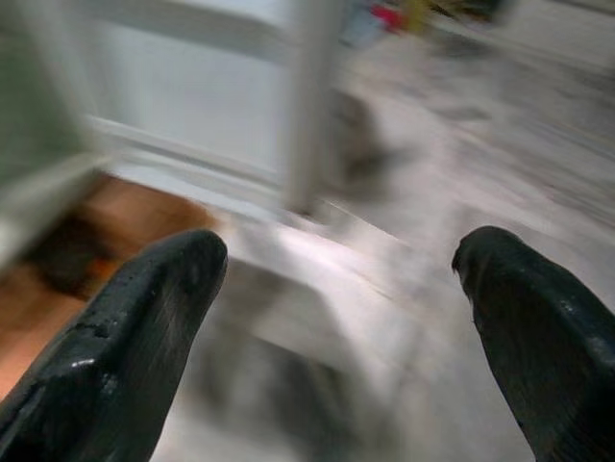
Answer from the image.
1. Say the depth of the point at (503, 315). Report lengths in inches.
3.2 inches
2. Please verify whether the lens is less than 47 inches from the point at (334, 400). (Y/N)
Y
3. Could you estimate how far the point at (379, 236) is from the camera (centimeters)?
104.1 centimeters
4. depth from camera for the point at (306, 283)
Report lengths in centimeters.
92.8 centimeters
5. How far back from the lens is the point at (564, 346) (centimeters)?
6.4 centimeters
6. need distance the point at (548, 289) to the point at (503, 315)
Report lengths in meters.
0.014 meters
